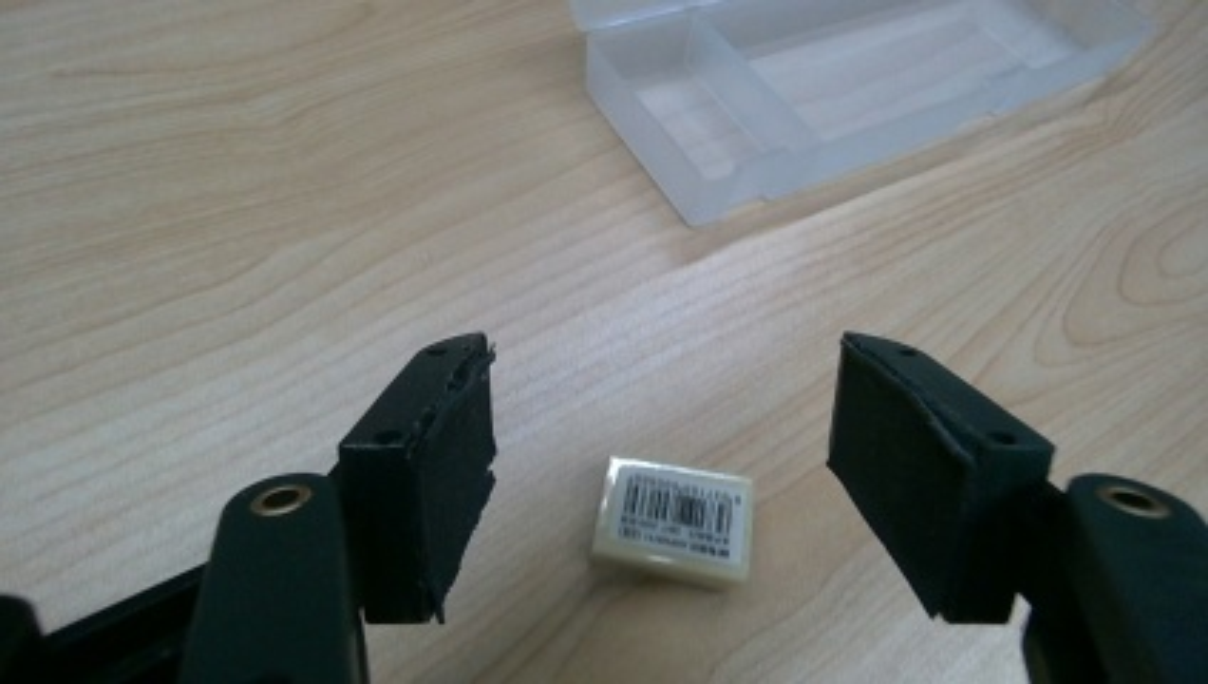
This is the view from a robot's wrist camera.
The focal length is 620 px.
Query: The small cream eraser — how wide is it in reality? Report lengths in meters.
Result: Roughly 0.021 m.
Query: How much does the small cream eraser measure along its longest side? Report lengths in meters.
Result: Best guess, 0.032 m.
